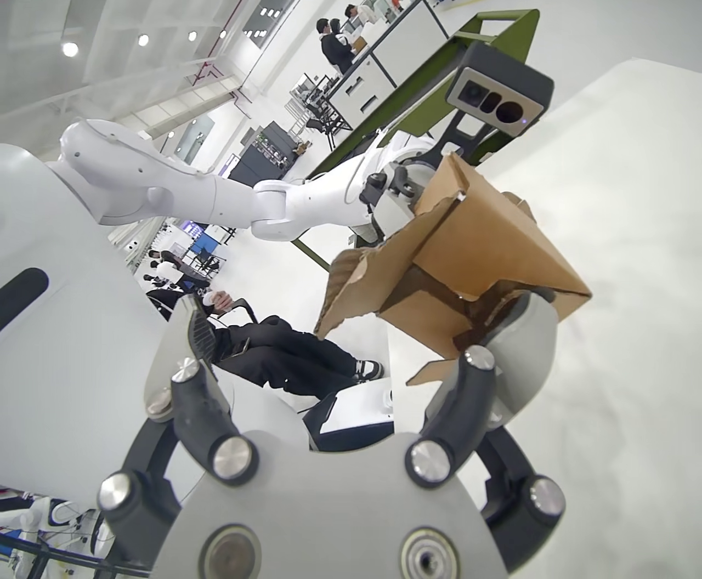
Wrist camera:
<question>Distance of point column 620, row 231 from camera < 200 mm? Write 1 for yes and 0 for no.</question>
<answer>0</answer>
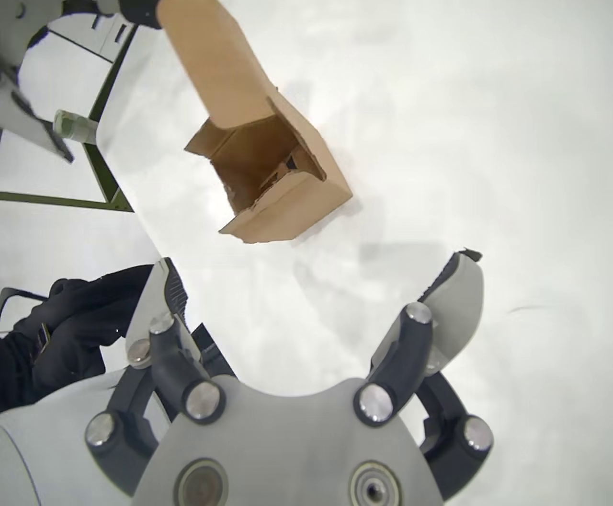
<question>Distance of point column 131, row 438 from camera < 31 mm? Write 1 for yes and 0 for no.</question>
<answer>0</answer>
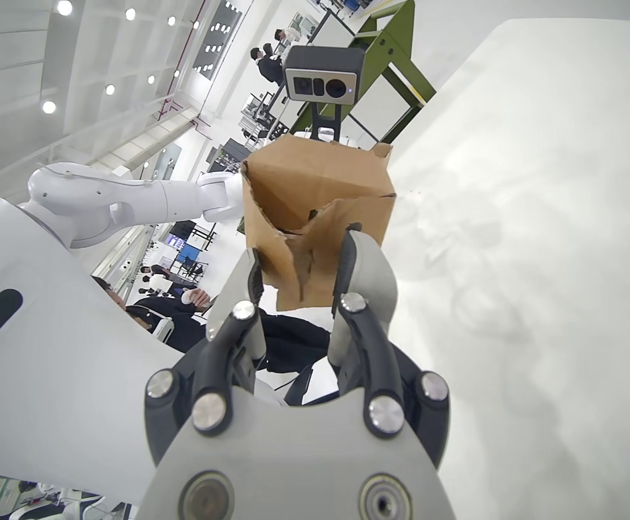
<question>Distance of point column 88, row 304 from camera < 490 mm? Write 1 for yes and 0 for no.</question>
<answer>1</answer>
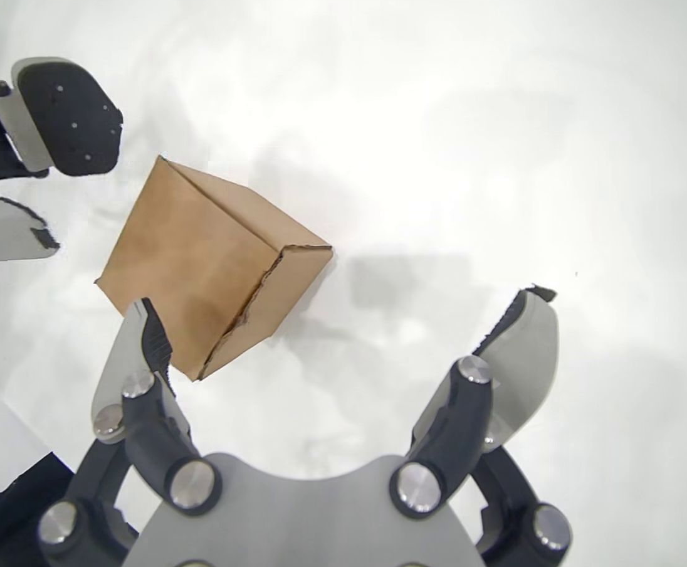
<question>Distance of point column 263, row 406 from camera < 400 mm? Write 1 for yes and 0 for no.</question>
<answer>1</answer>
